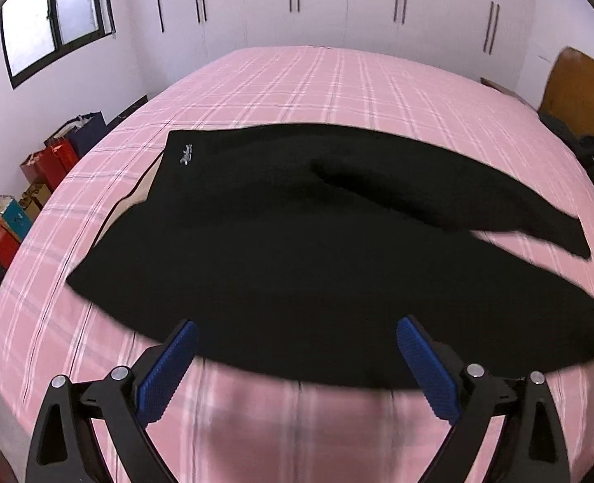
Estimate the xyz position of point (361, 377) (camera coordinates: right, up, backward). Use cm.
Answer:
(5.5, -11.6, -18.9)

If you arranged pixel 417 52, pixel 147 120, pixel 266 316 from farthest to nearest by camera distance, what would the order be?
1. pixel 417 52
2. pixel 147 120
3. pixel 266 316

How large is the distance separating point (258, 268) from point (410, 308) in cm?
15.4

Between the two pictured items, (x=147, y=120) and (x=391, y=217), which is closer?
(x=391, y=217)

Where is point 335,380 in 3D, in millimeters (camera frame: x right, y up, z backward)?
(33, -116, -188)

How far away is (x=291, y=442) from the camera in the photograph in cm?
15.9

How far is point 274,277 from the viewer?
241 mm

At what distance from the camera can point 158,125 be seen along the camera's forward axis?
48.3 centimetres

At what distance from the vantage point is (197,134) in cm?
41.0

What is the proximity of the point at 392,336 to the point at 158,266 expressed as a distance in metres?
0.247

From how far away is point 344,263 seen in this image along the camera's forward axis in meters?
0.251

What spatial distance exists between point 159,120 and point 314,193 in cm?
47.2

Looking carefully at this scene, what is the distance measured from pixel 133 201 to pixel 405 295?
0.387 m

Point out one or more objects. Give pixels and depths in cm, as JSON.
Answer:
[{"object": "waistband", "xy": [162, 176], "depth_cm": 34.4}, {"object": "pants", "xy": [298, 258], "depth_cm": 25.3}, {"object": "bed", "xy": [339, 85], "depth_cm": 61.0}]

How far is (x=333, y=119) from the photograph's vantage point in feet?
1.514

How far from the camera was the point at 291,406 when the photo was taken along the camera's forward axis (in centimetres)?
17.9

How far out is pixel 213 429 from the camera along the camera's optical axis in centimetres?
16.3

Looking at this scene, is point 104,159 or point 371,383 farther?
point 104,159
